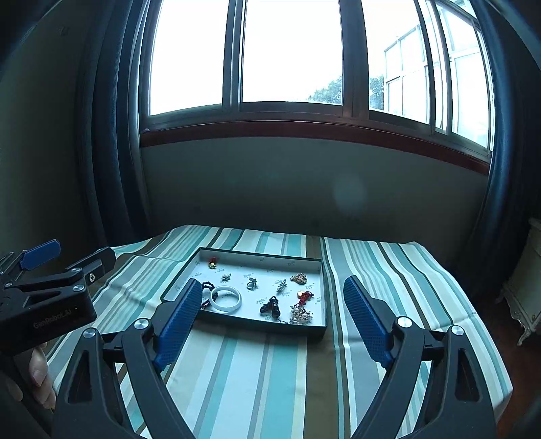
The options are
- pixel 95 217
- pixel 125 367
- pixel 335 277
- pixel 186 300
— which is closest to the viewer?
pixel 186 300

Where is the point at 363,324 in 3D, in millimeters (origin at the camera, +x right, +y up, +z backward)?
(45, -49, -88)

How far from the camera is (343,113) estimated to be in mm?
841

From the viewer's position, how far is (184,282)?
462 millimetres

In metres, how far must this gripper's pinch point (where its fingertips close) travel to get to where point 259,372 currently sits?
0.248

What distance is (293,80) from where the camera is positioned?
81.8 cm

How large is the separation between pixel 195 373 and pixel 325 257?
469 mm

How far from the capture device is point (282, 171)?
86.8cm

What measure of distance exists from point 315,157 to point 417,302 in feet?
2.193

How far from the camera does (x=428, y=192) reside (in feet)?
2.649

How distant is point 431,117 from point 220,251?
1.159 m

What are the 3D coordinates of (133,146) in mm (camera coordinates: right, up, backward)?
(-685, 392, -793)

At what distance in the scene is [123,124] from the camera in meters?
0.705

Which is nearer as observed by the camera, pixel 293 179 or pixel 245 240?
pixel 245 240

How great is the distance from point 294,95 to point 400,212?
2.514 feet

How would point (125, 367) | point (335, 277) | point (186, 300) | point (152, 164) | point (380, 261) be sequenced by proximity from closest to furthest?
point (186, 300) → point (125, 367) → point (335, 277) → point (380, 261) → point (152, 164)

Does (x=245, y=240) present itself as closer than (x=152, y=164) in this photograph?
Yes

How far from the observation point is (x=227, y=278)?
1.585 ft

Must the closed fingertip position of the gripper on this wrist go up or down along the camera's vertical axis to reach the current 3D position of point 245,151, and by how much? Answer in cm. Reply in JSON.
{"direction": "up", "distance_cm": 36.1}

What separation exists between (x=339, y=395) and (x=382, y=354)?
268mm

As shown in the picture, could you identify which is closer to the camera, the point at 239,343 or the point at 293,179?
the point at 239,343

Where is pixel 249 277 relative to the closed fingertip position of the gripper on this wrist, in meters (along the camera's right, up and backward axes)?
(-0.059, -0.088, -0.368)

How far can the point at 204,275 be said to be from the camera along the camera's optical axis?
19.34 inches

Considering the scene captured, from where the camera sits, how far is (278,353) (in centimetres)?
31.0

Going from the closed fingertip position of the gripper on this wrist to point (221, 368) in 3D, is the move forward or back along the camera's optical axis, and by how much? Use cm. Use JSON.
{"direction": "forward", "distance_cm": 14.8}

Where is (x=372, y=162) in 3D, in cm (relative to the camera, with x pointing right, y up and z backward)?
(43.6, 28.0, -79.8)

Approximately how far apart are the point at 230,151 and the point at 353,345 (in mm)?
838
